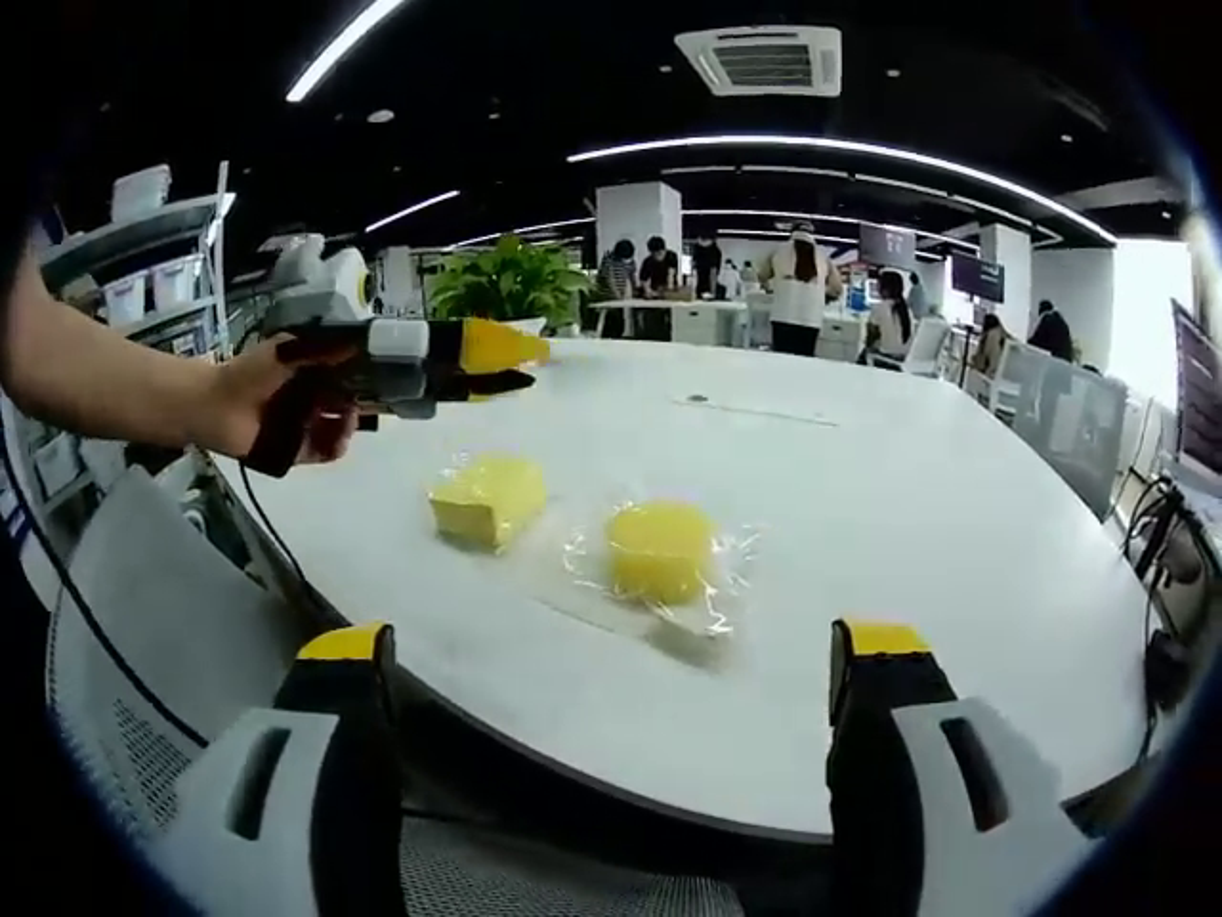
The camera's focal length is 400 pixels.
> Sweeping a ruler's edge top-to-bottom across the picture, which object does it meet first, the leafy green plant or the soft yellow silicone block at <659, 543>? Answer in JSON.
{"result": "the leafy green plant"}
> If the gripper traveled in a straight line from the camera to each object, which trip would be shorter, the leafy green plant or the soft yellow silicone block at <659, 543>? Answer in JSON.
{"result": "the soft yellow silicone block"}
> If you rotated this photo by 180 degrees, would the leafy green plant be the lower of the two, compared with the soft yellow silicone block at <659, 543>? Answer in JSON.
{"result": "yes"}
> With only the camera's flash lighting them and equally reflective surfaces, which should I tell someone will look brighter, the soft yellow silicone block at <659, 543> or the leafy green plant? Answer in JSON.
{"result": "the soft yellow silicone block"}
